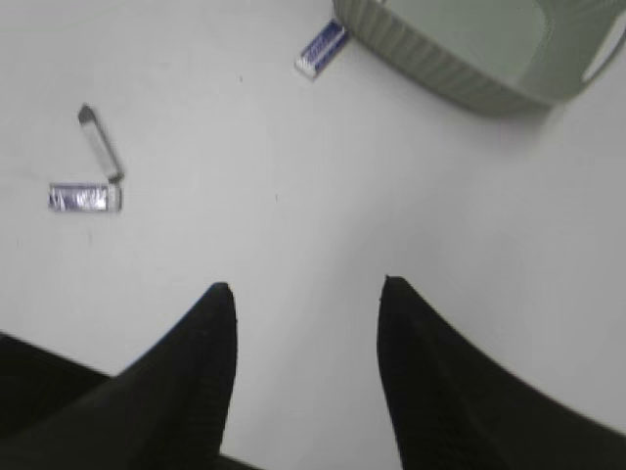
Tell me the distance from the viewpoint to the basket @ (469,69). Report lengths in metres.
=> 0.321
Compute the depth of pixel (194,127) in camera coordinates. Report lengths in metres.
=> 0.384
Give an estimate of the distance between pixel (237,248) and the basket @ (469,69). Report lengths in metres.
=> 0.217
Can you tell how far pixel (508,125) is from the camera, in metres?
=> 0.417
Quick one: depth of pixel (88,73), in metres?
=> 0.375
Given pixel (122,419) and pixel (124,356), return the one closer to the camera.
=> pixel (122,419)
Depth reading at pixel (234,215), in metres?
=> 0.387
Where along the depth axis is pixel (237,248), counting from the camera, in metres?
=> 0.387
